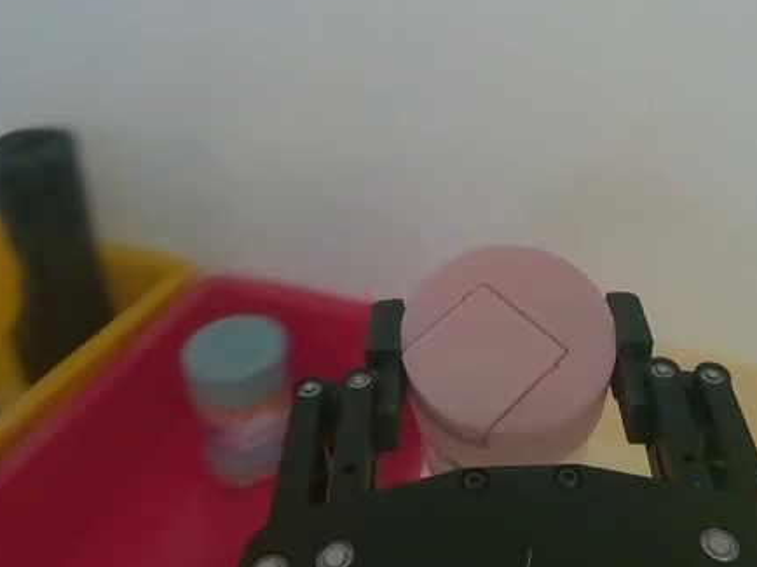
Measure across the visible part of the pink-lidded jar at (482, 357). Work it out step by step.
Real span ≈ 4.8 cm
Edges: (404, 364), (614, 346)
Apparent span = √((614 − 404)² + (364 − 346)²) = 211 px
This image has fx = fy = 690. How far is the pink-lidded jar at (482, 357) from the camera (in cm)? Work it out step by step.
Distance = focal length × real span ÷ apparent span = 690 × 4.8 ÷ 211 = 15.7 cm
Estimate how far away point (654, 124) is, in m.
0.320
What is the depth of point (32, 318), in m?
0.378
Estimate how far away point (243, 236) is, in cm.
42.0
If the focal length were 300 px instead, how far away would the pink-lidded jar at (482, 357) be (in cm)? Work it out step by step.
Distance = focal length × real span ÷ apparent span = 300 × 4.8 ÷ 211 = 6.8 cm
